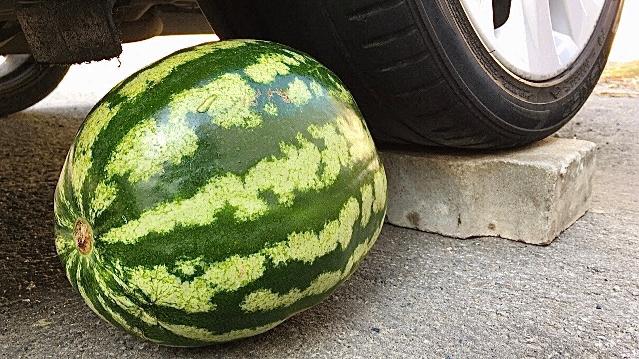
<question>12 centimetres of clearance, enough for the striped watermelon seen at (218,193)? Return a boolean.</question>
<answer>false</answer>
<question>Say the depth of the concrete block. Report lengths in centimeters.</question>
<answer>107.2</answer>
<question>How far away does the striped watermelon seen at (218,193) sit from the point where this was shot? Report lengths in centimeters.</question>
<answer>77.3</answer>
